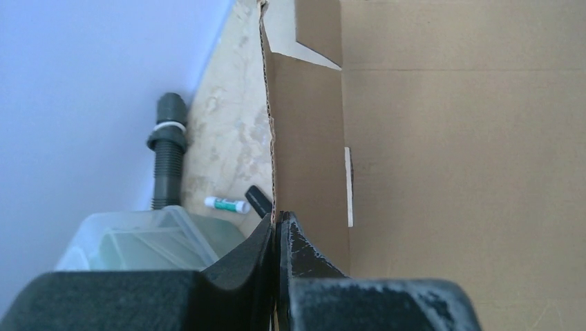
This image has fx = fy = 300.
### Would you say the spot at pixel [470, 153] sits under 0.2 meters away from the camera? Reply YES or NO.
NO

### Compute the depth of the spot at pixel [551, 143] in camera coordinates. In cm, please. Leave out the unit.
29.3

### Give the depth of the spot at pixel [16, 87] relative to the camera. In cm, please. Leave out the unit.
41.7

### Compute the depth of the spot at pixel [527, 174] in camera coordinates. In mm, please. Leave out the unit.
289

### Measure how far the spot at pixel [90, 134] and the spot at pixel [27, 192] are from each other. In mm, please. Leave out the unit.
129

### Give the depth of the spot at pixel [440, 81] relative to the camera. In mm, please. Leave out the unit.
287

